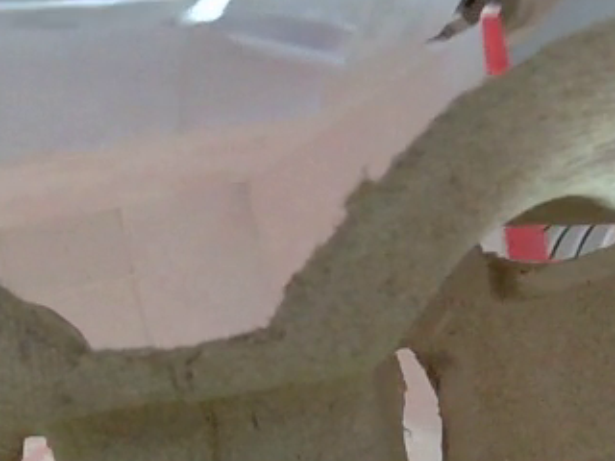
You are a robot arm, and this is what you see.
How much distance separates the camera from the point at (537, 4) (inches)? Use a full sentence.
Looking through the camera, the point at (537, 4) is about 15.2 in away.
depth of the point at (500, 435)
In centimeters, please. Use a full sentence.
Relative to the camera, the point at (500, 435) sits at a depth of 10.2 cm.
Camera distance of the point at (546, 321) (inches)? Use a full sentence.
The point at (546, 321) is at a depth of 4.0 in.
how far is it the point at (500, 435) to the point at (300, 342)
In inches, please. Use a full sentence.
A string stretched from the point at (500, 435) to the point at (300, 342) would measure 2.0 in.
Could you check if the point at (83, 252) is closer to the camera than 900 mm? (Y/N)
Y.
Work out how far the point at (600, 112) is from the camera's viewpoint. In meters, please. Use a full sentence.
The camera sees the point at (600, 112) at a depth of 0.069 m.
